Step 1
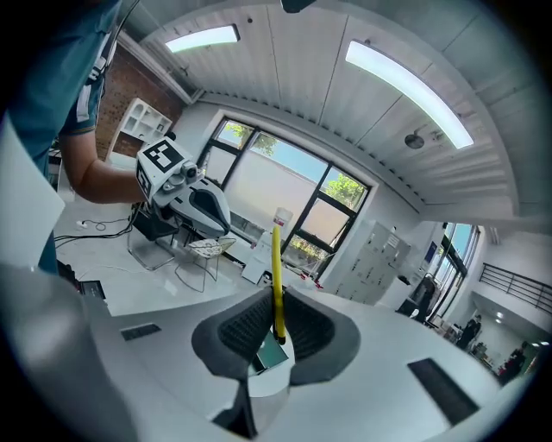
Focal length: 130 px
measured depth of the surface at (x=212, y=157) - 2.90 m
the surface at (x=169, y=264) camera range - 1.52 m
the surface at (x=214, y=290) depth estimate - 1.62 m
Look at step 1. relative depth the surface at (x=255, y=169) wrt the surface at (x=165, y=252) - 1.13 m
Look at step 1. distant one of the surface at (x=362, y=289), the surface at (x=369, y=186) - The surface at (x=369, y=186)
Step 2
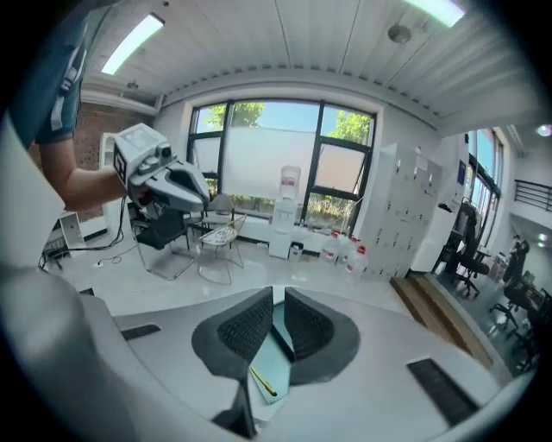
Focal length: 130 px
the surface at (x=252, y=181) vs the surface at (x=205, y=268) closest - The surface at (x=205, y=268)
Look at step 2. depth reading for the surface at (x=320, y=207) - 2.42 m
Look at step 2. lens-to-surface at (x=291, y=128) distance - 2.13 m
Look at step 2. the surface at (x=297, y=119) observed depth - 2.05 m
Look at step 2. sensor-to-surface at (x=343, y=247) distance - 1.97 m
